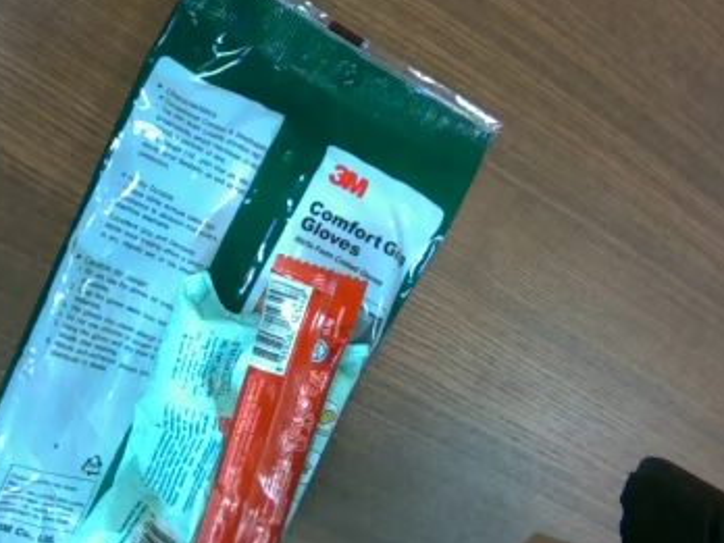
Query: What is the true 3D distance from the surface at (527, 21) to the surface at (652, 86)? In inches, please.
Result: about 2.8 in
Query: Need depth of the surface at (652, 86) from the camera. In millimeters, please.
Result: about 330 mm
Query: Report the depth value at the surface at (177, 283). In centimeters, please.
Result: about 24.7 cm
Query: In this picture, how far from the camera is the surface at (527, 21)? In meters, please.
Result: about 0.302 m
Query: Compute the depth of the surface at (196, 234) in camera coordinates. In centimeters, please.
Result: about 24.7 cm
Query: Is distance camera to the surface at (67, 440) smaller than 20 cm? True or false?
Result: false
